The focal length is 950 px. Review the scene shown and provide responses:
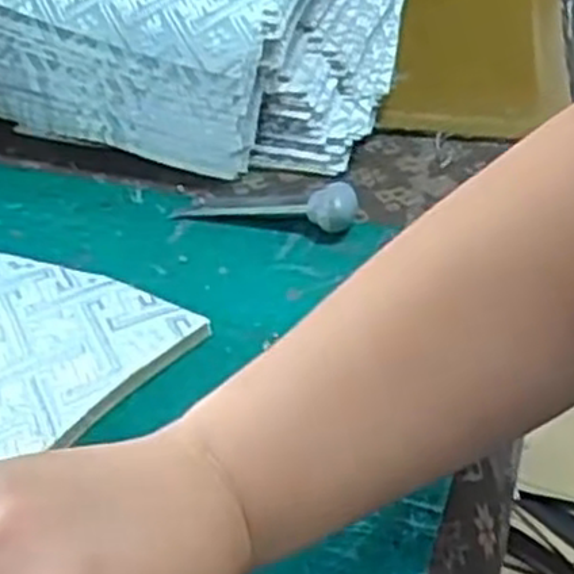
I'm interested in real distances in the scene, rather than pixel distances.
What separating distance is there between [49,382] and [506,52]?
0.801 meters

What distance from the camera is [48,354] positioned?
422 millimetres

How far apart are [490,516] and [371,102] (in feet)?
1.071

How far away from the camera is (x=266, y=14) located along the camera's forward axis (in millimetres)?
565

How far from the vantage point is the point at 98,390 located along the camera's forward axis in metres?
0.404

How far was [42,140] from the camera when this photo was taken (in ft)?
2.065

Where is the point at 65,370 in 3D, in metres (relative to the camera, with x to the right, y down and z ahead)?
(-0.095, 0.036, 0.416)

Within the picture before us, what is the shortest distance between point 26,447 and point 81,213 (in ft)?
0.628

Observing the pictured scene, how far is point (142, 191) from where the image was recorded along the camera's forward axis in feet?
1.838

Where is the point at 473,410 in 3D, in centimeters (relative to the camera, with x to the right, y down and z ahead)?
(6.4, 4.2, 32.4)

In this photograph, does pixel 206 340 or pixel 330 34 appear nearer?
pixel 206 340

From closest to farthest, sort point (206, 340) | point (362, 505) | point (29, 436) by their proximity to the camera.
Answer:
point (362, 505), point (29, 436), point (206, 340)

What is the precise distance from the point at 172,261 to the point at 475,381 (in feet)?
0.728

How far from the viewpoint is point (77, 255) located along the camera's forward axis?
20.01 inches

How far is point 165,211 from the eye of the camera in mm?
544

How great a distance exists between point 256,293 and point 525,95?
751 mm

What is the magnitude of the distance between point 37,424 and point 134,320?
0.241 feet

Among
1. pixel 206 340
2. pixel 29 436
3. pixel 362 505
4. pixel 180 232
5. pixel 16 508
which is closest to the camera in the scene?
pixel 16 508

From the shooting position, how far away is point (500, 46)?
104.9 centimetres

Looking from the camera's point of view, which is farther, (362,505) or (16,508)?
(362,505)

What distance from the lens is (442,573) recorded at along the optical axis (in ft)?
1.110

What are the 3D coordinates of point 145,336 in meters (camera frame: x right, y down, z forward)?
(-0.063, 0.022, 0.431)

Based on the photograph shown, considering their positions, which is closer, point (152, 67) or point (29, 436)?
point (29, 436)
